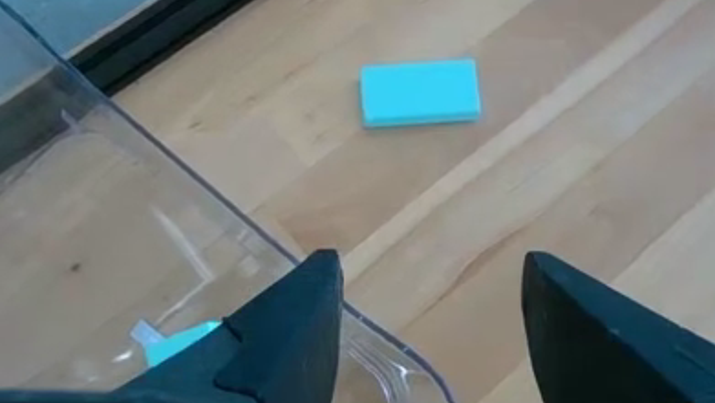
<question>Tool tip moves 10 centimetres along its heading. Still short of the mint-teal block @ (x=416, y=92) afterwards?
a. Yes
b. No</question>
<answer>a.</answer>
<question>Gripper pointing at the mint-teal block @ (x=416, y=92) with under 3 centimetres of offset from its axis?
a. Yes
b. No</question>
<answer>a.</answer>
